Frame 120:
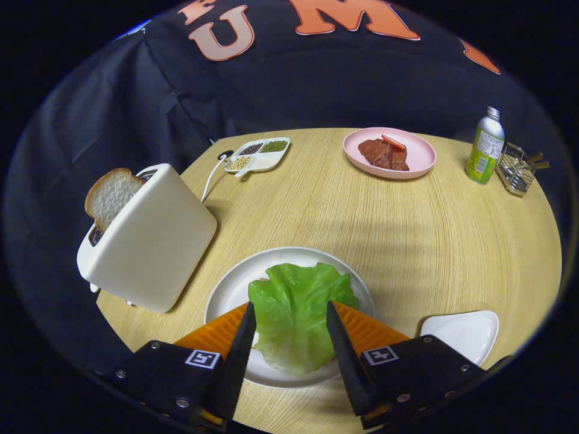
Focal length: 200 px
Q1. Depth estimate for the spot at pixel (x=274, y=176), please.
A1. approximately 16.6 inches

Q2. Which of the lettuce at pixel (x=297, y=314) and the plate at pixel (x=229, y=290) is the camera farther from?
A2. the plate

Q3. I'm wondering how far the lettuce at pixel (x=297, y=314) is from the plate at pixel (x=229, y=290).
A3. approximately 4.4 inches

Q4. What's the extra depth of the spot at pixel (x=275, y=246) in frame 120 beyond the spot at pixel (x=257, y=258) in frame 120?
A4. approximately 1.7 inches

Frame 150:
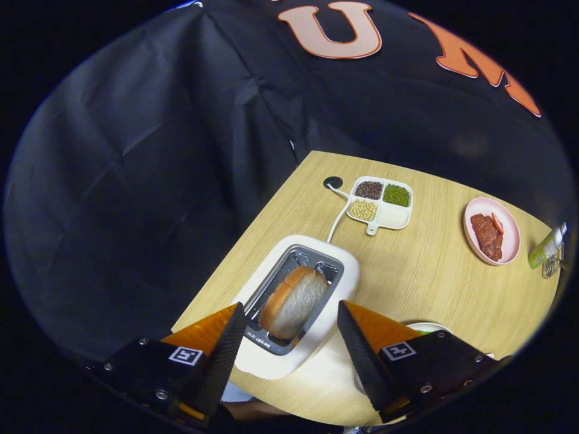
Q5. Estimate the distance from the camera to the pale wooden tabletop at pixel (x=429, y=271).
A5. approximately 12.4 inches

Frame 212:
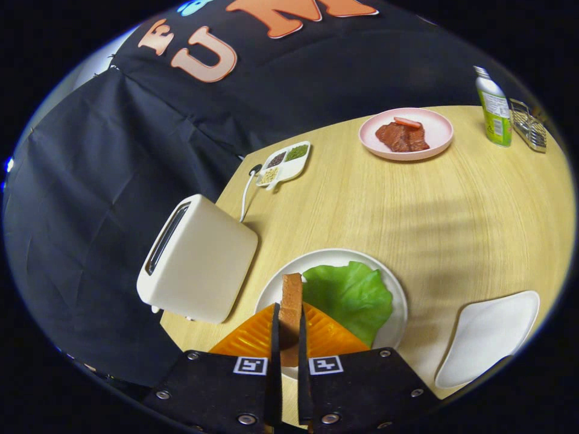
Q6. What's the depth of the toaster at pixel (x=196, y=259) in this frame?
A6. approximately 10.8 inches

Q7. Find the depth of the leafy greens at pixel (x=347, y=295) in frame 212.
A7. approximately 8.1 inches

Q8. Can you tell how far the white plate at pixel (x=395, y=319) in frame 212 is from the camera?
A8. approximately 6.4 inches

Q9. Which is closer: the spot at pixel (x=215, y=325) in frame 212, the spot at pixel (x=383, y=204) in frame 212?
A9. the spot at pixel (x=383, y=204) in frame 212

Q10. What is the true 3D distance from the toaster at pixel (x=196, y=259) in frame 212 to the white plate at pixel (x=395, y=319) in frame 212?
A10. approximately 11.2 inches

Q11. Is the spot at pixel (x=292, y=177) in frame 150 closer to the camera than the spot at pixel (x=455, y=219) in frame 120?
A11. nope

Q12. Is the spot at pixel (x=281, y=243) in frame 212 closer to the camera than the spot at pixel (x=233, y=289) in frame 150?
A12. yep

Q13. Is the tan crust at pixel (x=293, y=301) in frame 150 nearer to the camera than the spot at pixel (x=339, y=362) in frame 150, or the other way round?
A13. the tan crust at pixel (x=293, y=301) in frame 150

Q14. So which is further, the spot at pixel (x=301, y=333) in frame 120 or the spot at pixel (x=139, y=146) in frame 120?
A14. the spot at pixel (x=139, y=146) in frame 120

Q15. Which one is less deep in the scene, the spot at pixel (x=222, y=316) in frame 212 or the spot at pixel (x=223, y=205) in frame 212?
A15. the spot at pixel (x=222, y=316) in frame 212

